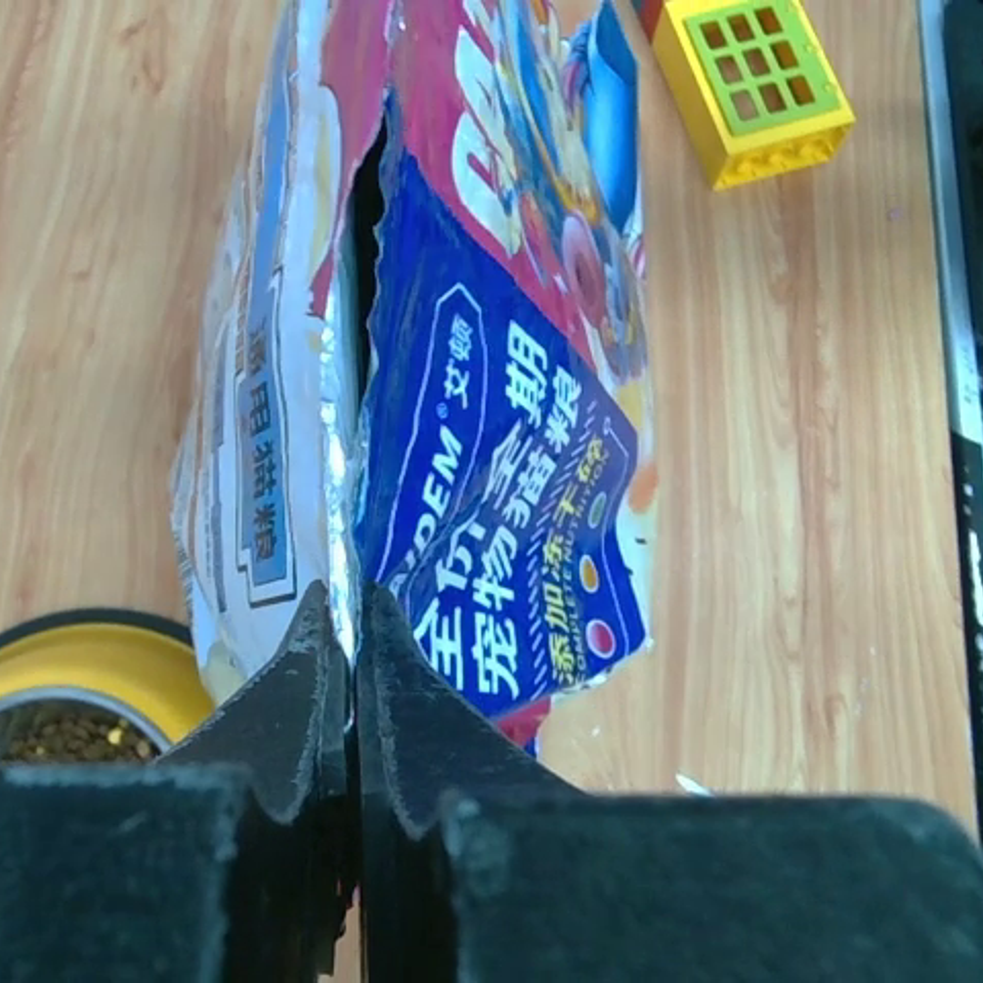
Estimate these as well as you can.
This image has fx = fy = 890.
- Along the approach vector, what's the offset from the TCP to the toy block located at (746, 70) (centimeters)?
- 36.2 cm.
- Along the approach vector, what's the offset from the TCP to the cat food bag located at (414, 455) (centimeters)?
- 2.4 cm.
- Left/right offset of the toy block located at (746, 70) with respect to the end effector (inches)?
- Right 7.5 in.
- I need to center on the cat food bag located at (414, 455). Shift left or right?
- Right.
